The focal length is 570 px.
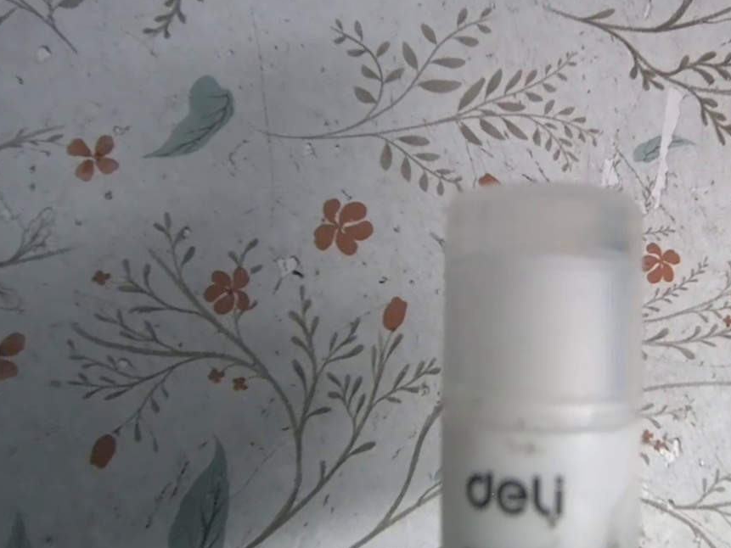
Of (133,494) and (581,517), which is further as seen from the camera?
(133,494)

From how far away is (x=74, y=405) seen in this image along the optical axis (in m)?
0.18

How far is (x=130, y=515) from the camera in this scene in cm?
17.8

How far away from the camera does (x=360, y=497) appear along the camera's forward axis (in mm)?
174

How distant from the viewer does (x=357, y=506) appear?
17.4 centimetres

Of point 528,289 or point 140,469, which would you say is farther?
point 140,469

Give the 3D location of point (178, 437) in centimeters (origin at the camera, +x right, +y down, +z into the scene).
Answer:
(-4.8, 4.3, 17.9)

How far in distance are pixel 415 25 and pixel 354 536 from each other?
0.15 meters

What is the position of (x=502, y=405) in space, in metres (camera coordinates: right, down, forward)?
(0.015, 0.013, 0.060)

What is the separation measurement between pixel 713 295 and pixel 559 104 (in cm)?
8.2

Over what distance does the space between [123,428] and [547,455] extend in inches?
5.85

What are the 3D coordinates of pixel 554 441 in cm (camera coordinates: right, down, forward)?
(2.0, 1.7, 5.7)

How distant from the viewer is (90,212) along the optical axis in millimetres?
187

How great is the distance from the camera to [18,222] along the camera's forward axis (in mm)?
188

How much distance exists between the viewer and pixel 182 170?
188 millimetres

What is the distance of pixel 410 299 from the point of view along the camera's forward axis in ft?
0.59

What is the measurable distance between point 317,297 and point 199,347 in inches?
1.33

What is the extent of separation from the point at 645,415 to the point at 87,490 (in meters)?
0.16

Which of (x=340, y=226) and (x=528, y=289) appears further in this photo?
(x=340, y=226)

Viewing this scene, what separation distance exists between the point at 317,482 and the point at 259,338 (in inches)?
1.67

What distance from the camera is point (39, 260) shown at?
186 mm
